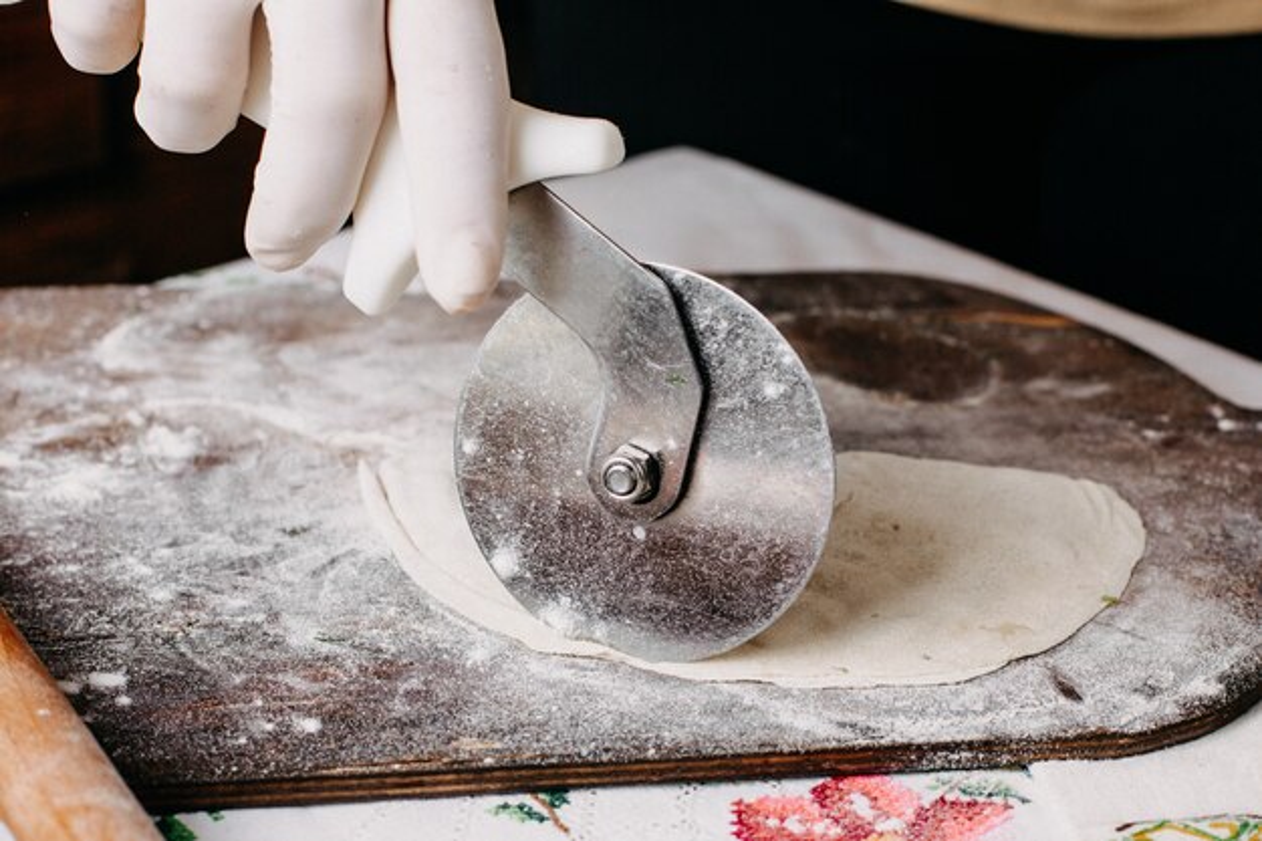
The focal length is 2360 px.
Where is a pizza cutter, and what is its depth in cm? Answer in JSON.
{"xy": [611, 414], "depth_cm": 45.3}
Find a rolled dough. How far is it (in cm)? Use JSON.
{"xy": [867, 585], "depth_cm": 49.1}
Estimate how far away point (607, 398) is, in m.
0.453
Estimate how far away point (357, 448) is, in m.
0.543
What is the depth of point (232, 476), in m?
0.528
